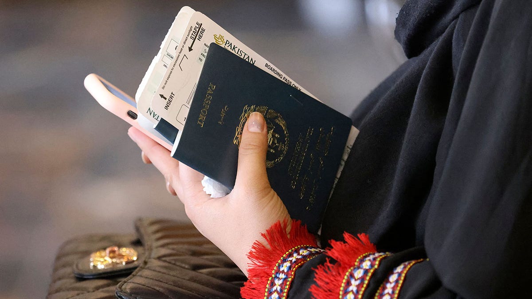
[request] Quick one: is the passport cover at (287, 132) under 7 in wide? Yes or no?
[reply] yes
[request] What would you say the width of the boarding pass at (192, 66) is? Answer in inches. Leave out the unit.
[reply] 3.1
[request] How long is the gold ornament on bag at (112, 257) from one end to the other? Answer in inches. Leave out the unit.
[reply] 1.6
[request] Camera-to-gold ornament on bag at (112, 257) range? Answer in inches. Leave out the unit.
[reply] 25.4
